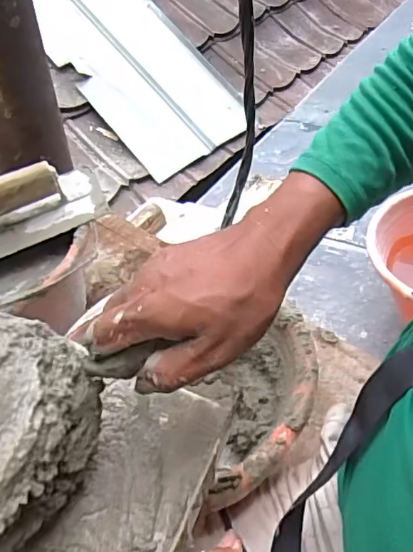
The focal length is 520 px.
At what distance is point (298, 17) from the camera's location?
233.9cm

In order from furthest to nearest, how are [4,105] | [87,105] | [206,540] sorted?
1. [87,105]
2. [4,105]
3. [206,540]

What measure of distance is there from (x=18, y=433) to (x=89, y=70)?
1900 millimetres

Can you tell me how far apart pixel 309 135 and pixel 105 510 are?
1.317m

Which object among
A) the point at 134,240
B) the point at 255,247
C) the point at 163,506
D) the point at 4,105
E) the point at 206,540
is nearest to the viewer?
the point at 255,247

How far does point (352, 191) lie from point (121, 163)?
5.267 feet

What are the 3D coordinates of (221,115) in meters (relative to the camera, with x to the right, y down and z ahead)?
(0.058, -0.640, 1.993)

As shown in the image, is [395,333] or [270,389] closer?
[270,389]

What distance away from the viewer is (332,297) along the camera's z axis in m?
1.044

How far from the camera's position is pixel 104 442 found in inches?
16.45

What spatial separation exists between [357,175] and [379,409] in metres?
0.150

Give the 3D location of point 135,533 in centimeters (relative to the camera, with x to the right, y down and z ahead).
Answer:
(-4.1, 15.7, 38.2)

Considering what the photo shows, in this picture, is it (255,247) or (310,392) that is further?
(310,392)

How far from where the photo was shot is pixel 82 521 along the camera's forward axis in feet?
1.268

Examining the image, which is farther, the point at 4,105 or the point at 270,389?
the point at 4,105

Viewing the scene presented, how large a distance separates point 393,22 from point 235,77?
726 mm

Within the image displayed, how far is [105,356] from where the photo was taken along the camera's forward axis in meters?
0.362

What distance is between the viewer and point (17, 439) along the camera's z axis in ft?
1.034

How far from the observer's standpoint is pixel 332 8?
2441mm

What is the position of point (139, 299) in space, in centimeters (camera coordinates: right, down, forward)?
(-3.9, 1.2, 33.8)

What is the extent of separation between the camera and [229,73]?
213.1cm

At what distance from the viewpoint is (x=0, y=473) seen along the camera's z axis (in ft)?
1.008

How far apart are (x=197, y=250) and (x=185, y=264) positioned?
14 mm
